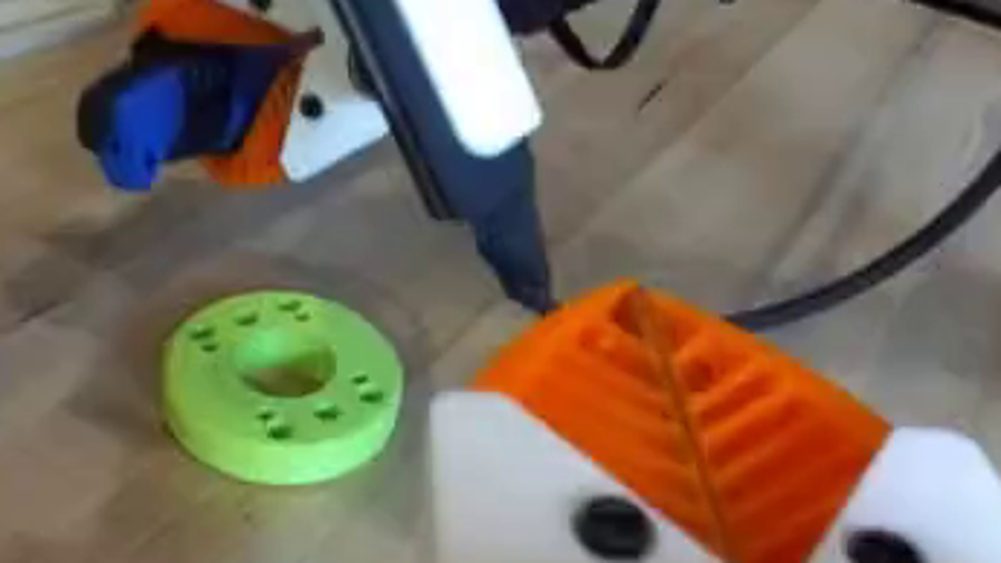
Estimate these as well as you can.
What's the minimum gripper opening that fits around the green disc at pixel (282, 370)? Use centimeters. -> 8.5 centimeters.
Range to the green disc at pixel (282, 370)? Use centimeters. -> 40.6 centimeters.
